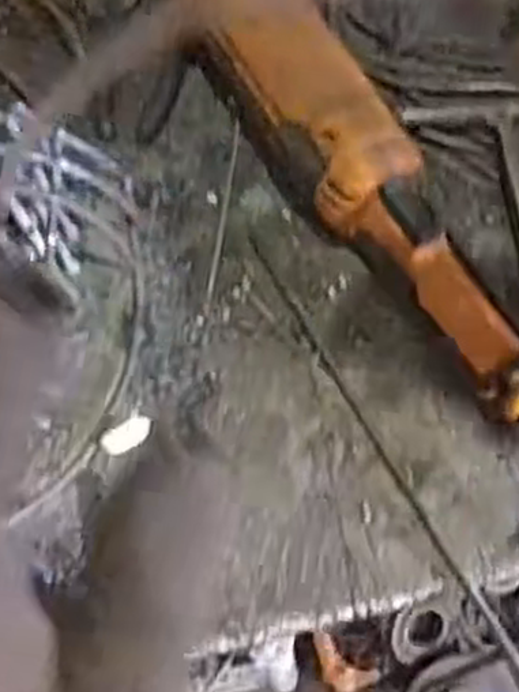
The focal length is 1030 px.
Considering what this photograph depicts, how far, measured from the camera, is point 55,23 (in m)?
0.619

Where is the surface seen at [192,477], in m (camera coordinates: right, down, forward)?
(-0.014, 0.027, 0.221)

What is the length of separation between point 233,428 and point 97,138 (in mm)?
193

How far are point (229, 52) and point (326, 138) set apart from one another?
78 mm

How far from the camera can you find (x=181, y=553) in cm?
22.5

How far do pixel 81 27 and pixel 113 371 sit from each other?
0.227 meters

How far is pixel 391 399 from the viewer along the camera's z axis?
52.3 centimetres

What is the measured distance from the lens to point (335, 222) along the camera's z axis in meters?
0.525

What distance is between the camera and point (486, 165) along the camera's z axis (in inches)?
22.50

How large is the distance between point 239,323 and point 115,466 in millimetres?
98

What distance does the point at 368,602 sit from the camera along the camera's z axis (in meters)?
0.481

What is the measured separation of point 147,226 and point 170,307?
52mm

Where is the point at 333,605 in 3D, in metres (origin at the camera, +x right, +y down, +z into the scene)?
(0.034, 0.116, 0.478)

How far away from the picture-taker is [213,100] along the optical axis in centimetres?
60.8

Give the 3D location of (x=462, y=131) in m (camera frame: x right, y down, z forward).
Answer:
(0.117, -0.124, 0.580)

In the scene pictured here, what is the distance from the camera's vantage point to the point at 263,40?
21.30 inches

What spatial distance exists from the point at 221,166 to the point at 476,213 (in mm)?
148

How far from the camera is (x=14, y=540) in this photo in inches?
8.18
